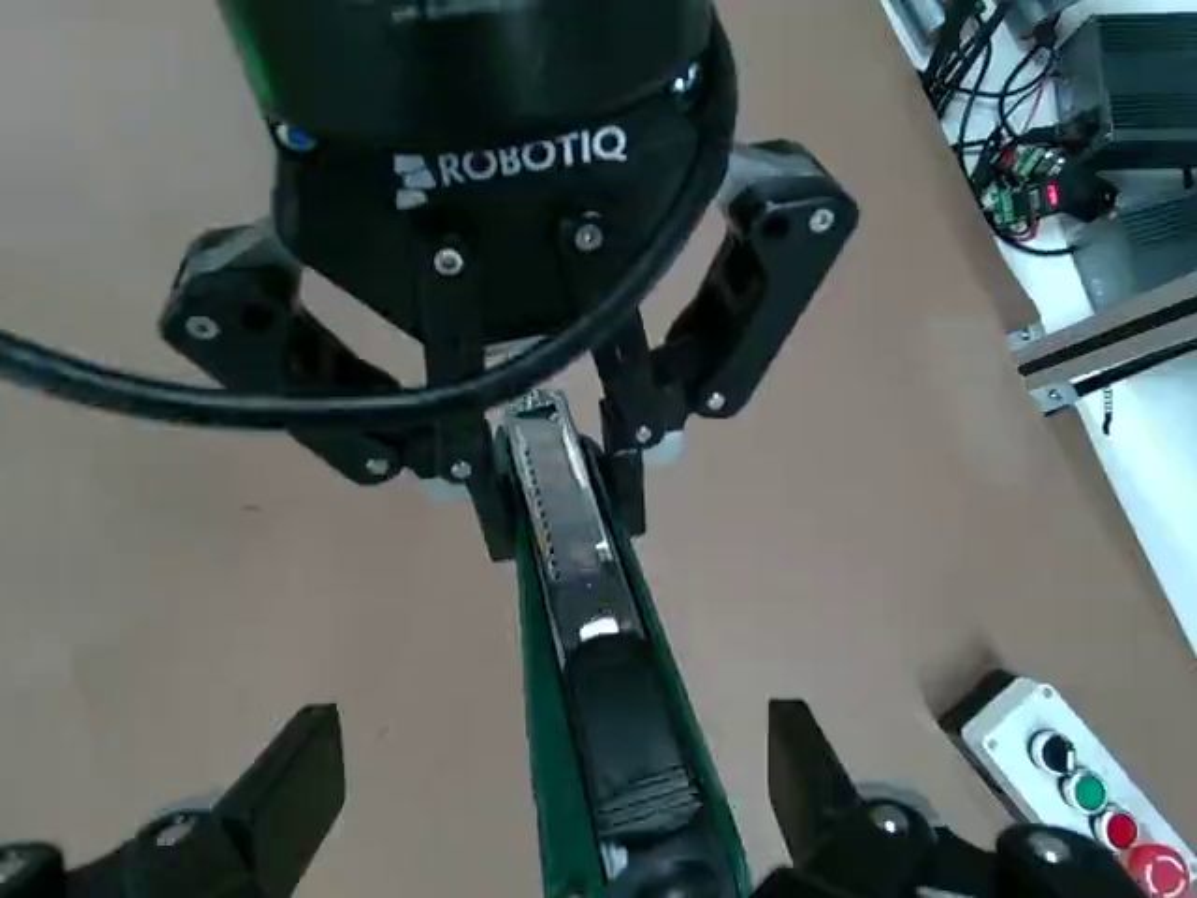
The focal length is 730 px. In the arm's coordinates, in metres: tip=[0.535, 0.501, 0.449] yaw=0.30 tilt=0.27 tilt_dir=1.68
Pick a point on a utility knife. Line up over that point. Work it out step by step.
Utility knife: at (595, 693)
Where the gripper would land: (561, 706)
Gap right in the picture ~ 0.006 m
Gap up in the picture ~ 0.009 m
Picture right, in the arm's axes = (cos(yaw), sin(yaw)) = (cos(0.30), sin(0.30)) = (0.955, 0.296)
Picture up, in the arm's axes = (-sin(yaw), cos(yaw)) = (-0.296, 0.955)
Move = gap right * picture right + gap up * picture up = 0.006 * (0.955, 0.296) + 0.009 * (-0.296, 0.955) = (0.003, 0.010) m
Target = tip + move = (0.535, 0.501) + (0.003, 0.010) = (0.538, 0.511) m
Length of the move = sqrt(0.003**2 + 0.010**2) = 0.010 m
Lined up already (within 0.02 m)? 0.010 < 0.02, so yes
